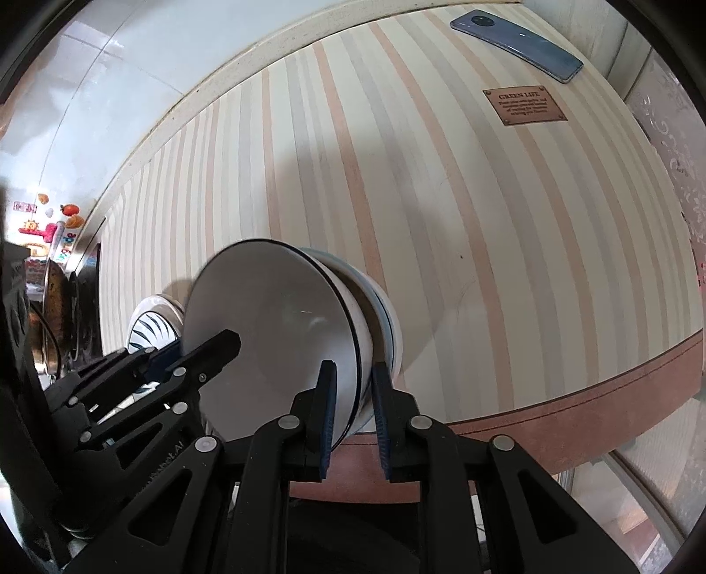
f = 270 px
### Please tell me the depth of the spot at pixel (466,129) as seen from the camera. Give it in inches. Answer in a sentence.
In this image, the depth of the spot at pixel (466,129) is roughly 7.2 inches.

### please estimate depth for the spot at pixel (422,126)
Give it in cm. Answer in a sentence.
The range from the camera to the spot at pixel (422,126) is 19.7 centimeters.

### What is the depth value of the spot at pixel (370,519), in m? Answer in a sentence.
In camera coordinates, the spot at pixel (370,519) has a depth of 0.195 meters.

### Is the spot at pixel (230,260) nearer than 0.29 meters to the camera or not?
yes

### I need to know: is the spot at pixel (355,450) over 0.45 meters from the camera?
no

